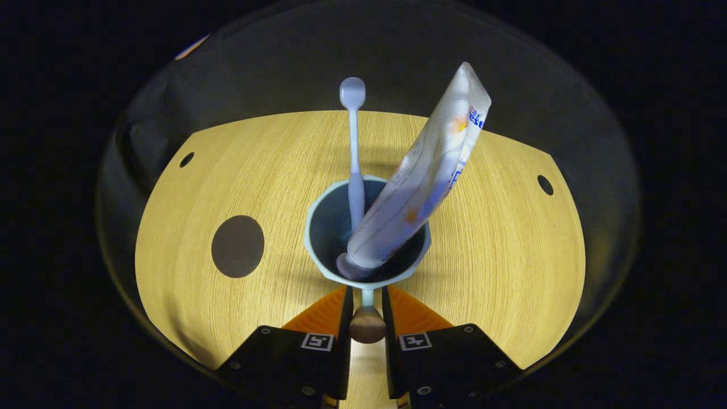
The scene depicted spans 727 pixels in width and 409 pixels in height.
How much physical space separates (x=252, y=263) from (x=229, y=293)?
0.205ft

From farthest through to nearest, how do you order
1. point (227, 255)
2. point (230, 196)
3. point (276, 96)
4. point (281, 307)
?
point (276, 96) → point (230, 196) → point (227, 255) → point (281, 307)

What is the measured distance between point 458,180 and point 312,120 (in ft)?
0.941

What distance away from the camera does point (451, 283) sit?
0.170 m

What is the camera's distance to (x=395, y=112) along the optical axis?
1.007 ft

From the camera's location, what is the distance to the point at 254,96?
26.1 centimetres

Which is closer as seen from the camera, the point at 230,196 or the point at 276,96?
the point at 230,196

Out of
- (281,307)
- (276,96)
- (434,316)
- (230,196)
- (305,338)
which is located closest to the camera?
(305,338)

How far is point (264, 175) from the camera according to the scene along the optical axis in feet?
0.776

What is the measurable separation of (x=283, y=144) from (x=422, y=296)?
1.062 ft

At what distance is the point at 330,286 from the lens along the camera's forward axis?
171 millimetres

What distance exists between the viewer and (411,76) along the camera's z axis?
210mm

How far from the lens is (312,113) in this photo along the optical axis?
31.4 centimetres

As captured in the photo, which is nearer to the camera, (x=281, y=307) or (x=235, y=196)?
(x=281, y=307)

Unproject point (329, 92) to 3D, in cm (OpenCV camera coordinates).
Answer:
(-6.5, -24.8, 26.6)

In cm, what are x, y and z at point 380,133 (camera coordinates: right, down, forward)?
(2.7, -14.5, 27.9)

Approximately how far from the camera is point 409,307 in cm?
10.3

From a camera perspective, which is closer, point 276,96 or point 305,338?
point 305,338

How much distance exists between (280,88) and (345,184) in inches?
12.62

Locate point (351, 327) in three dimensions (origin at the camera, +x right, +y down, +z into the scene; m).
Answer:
(-0.008, 0.084, 0.092)

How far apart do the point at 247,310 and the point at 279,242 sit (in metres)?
0.109

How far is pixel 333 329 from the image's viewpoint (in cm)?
7.9

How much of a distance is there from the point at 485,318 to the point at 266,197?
13.21 inches
